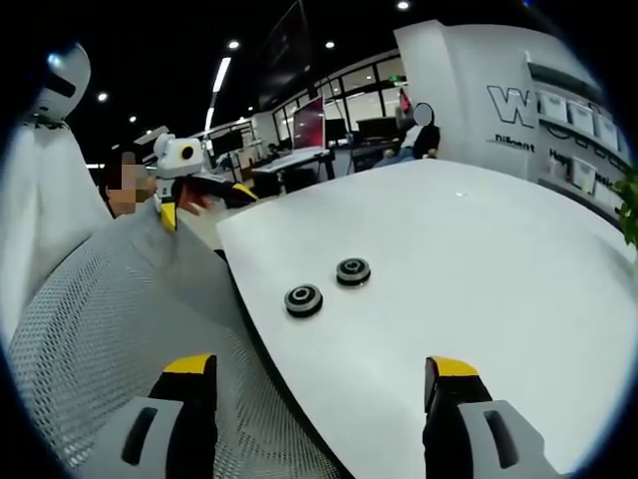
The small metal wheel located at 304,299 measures 4cm across.
